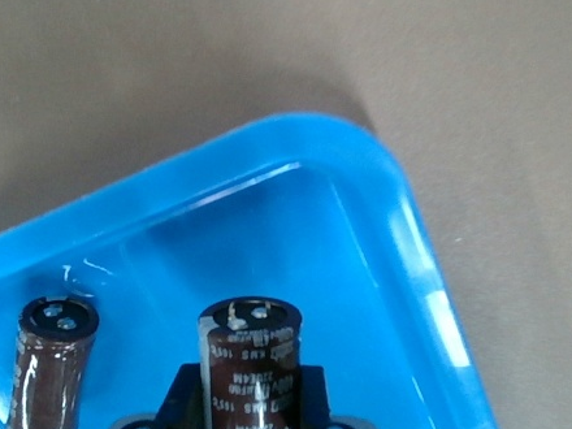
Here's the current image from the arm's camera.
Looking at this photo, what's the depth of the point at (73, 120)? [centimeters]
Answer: The point at (73, 120) has a depth from the camera of 18.7 centimeters.
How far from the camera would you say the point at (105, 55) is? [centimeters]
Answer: Seen from the camera, the point at (105, 55) lies at a depth of 17.9 centimeters.
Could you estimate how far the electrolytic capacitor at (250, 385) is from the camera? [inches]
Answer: The camera sees the electrolytic capacitor at (250, 385) at a depth of 5.4 inches.
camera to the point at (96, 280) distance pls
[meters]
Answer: The estimated depth of the point at (96, 280) from the camera is 0.205 meters.
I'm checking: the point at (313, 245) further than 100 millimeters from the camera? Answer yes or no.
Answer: Yes
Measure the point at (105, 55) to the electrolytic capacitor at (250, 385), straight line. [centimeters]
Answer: The actual distance between the point at (105, 55) and the electrolytic capacitor at (250, 385) is close to 12.4 centimeters.
